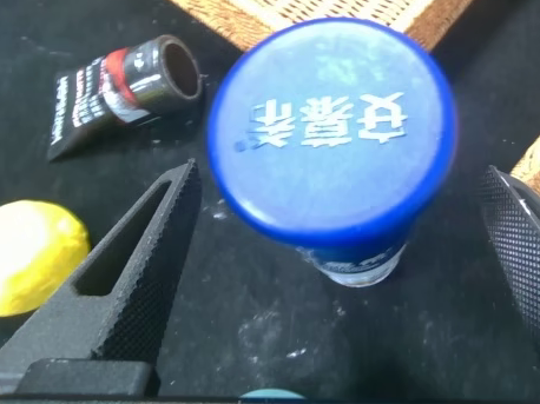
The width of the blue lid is 1.9 inches.
